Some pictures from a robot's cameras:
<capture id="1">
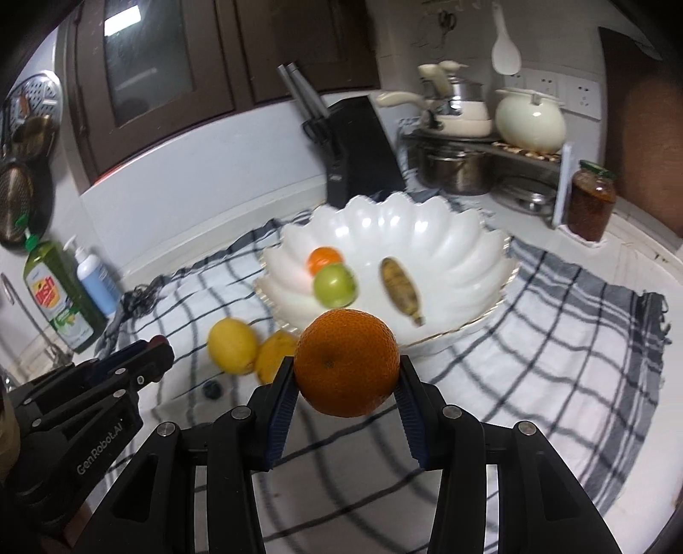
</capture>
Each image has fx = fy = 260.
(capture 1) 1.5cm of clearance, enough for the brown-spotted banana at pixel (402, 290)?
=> No.
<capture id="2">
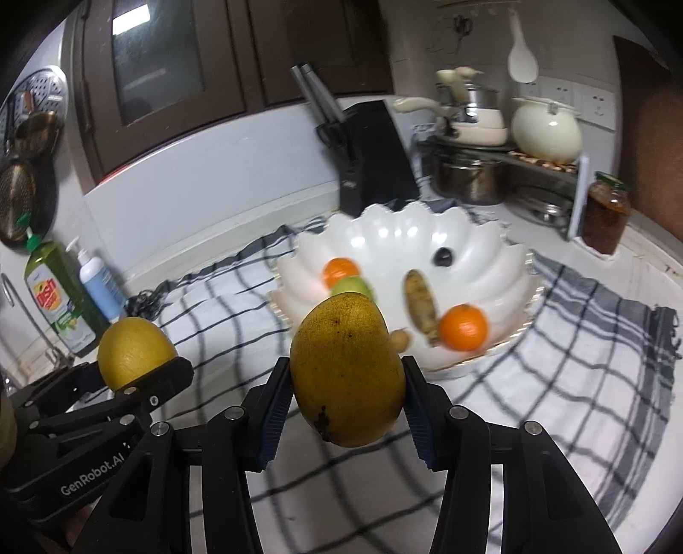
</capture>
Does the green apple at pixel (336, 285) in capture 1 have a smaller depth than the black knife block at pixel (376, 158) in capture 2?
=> Yes.
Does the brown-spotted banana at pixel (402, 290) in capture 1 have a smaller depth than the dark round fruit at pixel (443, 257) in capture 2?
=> Yes.
